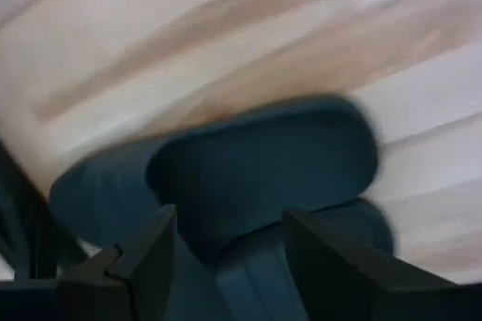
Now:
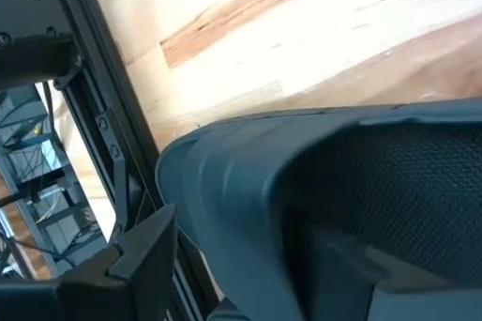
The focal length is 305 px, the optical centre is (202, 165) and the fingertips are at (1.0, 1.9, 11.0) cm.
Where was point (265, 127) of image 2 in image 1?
[130, 149]
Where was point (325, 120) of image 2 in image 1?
[159, 141]
